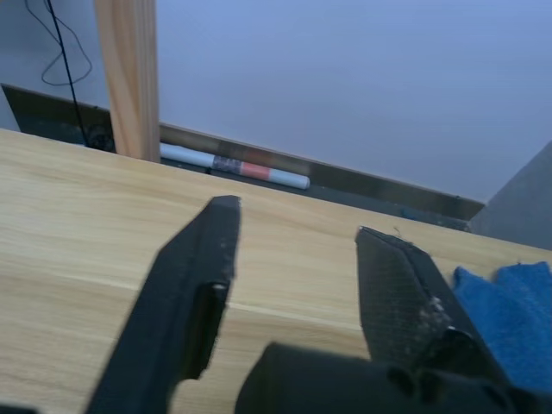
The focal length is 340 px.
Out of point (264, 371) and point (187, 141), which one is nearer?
point (264, 371)

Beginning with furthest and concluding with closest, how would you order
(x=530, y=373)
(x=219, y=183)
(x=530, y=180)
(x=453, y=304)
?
1. (x=530, y=180)
2. (x=219, y=183)
3. (x=530, y=373)
4. (x=453, y=304)

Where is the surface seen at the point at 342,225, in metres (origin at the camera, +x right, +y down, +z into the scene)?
(0.051, 0.014, 0.253)

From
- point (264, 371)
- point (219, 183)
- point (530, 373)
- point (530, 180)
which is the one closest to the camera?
point (264, 371)

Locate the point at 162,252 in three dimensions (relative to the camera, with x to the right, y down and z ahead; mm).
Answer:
(-24, 10, 73)

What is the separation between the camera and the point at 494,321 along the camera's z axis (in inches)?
7.55

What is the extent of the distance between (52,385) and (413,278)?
8.19 inches

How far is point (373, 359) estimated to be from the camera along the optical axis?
0.077 metres

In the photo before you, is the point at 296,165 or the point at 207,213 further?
the point at 296,165

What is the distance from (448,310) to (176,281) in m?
0.052

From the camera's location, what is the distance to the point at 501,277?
0.692 ft

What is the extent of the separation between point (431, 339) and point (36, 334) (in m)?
0.229

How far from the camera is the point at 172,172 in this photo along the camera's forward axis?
26.2 cm

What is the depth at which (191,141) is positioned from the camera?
1.043 metres

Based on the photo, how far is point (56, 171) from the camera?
0.244 meters

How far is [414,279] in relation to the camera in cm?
7.1

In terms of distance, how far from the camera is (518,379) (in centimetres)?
17.2

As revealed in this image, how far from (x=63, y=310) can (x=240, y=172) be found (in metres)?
0.900

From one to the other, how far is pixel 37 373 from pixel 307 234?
184mm

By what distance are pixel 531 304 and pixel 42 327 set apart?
294 mm

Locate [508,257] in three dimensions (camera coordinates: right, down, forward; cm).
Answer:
(16.0, 3.5, 22.8)

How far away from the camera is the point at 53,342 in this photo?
7.84 inches

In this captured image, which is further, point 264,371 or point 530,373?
point 530,373
